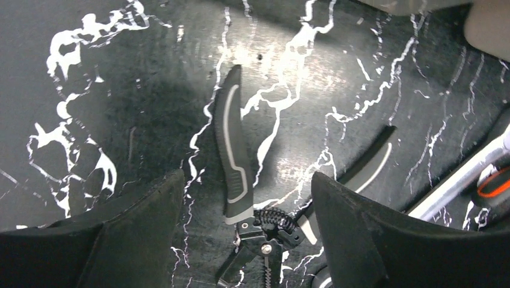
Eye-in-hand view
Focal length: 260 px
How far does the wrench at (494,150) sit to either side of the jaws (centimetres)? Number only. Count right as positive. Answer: 19.6
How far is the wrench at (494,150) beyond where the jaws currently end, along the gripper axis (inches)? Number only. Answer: 1.8
